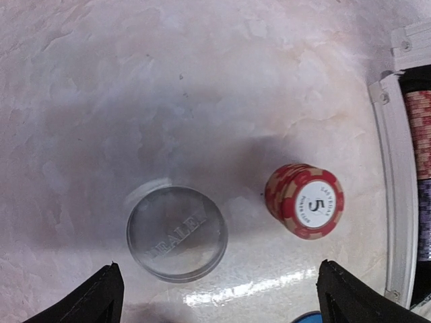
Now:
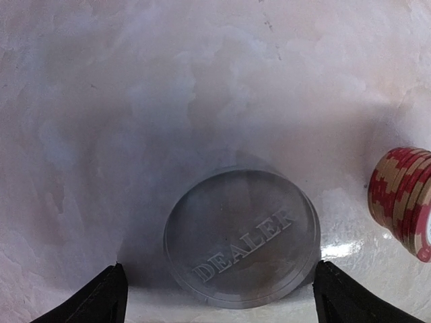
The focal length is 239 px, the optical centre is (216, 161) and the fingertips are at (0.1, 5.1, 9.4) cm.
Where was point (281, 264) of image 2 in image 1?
[205, 249]
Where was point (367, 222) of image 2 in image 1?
[264, 217]
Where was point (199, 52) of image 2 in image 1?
[143, 117]
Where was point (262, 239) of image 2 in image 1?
[188, 230]
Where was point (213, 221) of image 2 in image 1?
[156, 221]
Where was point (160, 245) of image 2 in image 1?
[125, 240]
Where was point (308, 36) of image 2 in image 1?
[212, 99]
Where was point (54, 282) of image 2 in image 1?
[50, 280]
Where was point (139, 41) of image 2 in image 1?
[107, 110]
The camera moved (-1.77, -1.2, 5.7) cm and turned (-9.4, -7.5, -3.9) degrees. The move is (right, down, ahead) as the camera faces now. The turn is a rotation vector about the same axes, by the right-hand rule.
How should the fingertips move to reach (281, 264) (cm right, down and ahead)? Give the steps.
Same point in image 1: (205, 249)
Lens distortion: large, but it mostly cancels out here
Without the rotation = (205, 249) rotated by (9.4, 7.5, 3.9) degrees = (232, 207)
Parallax in y = 207 - 264 = -57 px
Pixels from centre = 207 - 161 = 46 px
Depth = (focal length × move down - pixels from centre × move ahead) / parallax = (239 × (-1.2) - 46 × 5.7) / (-57) = (-286.8 - 262.2) / (-57) = -549 / (-57) = 9.6 cm
Right of the camera ≈ 2.9 cm
Down from the camera ≈ 4.5 cm
From the fingertips = (right, down, depth) - fingertips = (2.9, 4.5, 9.6) - (0.1, 5.1, 9.4) = (2.8, -0.6, 0.2) cm
Would the fingertips close on that exact spot? maybe
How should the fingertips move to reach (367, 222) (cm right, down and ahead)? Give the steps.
Same point in image 1: (264, 217)
Lens distortion: too large to triangulate
Estimated depth ≈ 9.3 cm
Right of the camera ≈ 7.0 cm
Down from the camera ≈ 2.8 cm
From the fingertips = (right, down, depth) - fingertips = (7.0, 2.8, 9.3) - (0.1, 5.1, 9.4) = (6.9, -2.3, -0.1) cm
Would the fingertips close on that exact spot? no
